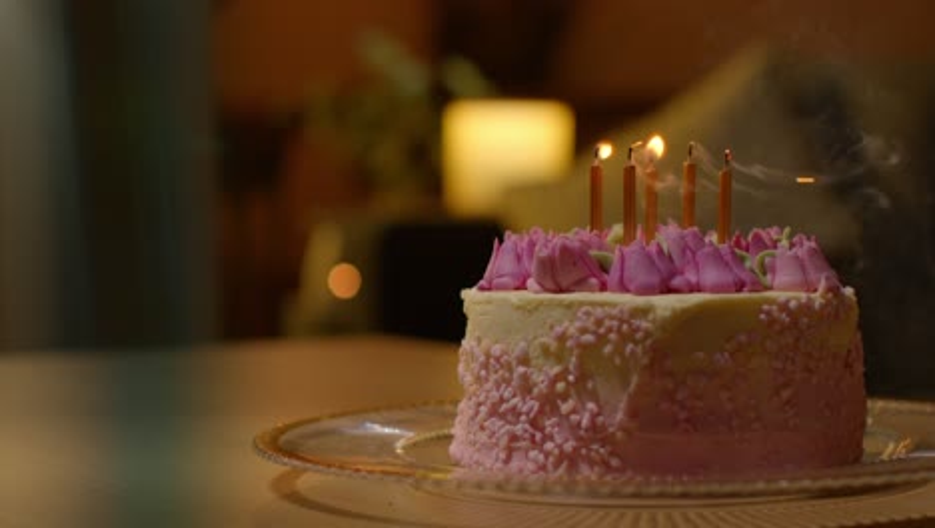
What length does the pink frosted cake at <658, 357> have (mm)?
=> 176
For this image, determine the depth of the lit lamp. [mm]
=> 3554
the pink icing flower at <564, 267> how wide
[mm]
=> 32
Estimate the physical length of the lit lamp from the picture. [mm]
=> 204
